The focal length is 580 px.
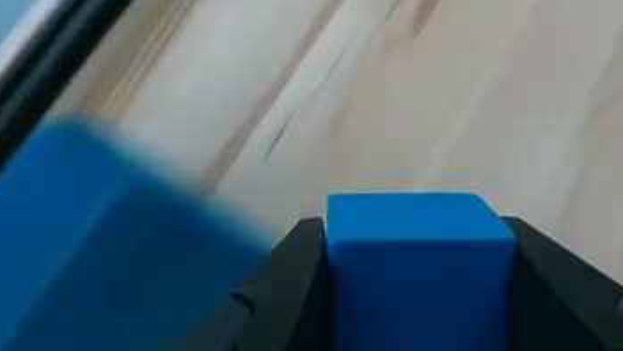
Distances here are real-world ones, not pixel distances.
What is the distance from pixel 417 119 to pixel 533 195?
67 millimetres

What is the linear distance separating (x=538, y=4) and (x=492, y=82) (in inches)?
2.04

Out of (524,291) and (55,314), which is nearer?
(524,291)

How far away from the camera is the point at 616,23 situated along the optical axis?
285 mm

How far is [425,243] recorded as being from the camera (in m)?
0.088

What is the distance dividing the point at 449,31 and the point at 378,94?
0.169ft

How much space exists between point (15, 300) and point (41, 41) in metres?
0.125

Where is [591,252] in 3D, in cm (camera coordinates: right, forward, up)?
(13.3, 26.3, -3.7)

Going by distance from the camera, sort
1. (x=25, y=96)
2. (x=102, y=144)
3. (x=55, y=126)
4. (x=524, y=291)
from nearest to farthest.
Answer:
(x=524, y=291), (x=55, y=126), (x=102, y=144), (x=25, y=96)

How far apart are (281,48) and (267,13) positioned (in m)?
0.022

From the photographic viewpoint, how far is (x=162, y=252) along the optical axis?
28.3 centimetres

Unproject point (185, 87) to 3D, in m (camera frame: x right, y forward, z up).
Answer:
(-0.064, 0.301, 0.046)

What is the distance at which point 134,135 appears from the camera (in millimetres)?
299

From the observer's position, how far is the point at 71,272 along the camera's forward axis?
0.934ft

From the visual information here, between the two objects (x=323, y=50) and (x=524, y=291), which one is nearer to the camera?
(x=524, y=291)

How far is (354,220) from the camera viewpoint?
0.097m

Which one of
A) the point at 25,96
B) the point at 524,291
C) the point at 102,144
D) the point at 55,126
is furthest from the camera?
the point at 25,96

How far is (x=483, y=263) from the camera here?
8.9 cm

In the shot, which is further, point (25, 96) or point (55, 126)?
point (25, 96)

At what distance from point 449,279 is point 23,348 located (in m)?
0.252

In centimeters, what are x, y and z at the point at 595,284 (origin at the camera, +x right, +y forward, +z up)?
(3.9, 7.6, -1.5)

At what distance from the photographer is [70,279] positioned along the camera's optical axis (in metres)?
0.284

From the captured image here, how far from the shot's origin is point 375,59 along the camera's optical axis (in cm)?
29.4
